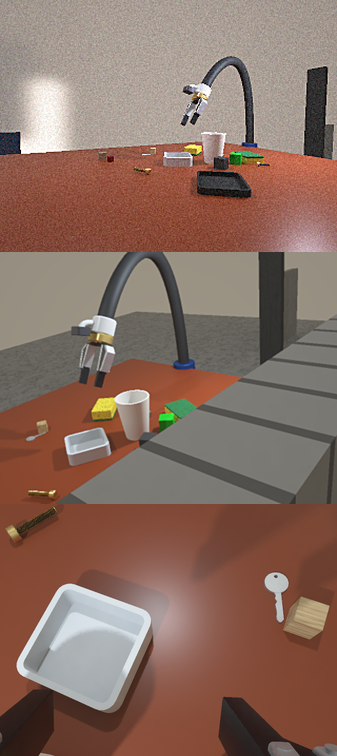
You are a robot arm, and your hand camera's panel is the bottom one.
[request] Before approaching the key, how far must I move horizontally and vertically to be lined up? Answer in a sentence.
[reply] In the wrist camera view, aligning the jaws with the key takes a move of 14.5 cm to the right and 5.5 cm up.
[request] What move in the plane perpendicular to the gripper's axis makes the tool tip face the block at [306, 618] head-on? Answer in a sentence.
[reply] The planar move that aligns the end effector with the block at [306, 618] is 15.4 cm to the right and 3.0 cm up.
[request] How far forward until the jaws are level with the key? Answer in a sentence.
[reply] The along-axis distance from the fingertips to the key works out to 18.0 cm.
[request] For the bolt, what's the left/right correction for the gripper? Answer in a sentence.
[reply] To be in line with the bolt, the fingertips should slide 14.1 cm to the left.
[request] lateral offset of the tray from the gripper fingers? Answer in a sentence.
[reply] The arm's lateral step to align the jaws with the tray is 5.6 cm to the left.
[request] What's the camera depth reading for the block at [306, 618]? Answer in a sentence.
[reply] The range from the camera to the block at [306, 618] is 26.0 cm.
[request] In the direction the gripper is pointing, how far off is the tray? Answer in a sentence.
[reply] Looking down the gripper's axis, the fingertips are behind the tray by 16.7 cm.
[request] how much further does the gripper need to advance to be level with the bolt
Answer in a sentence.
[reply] Projected onto the approach axis, the distance from the fingertips to the bolt comes to 24.1 cm.
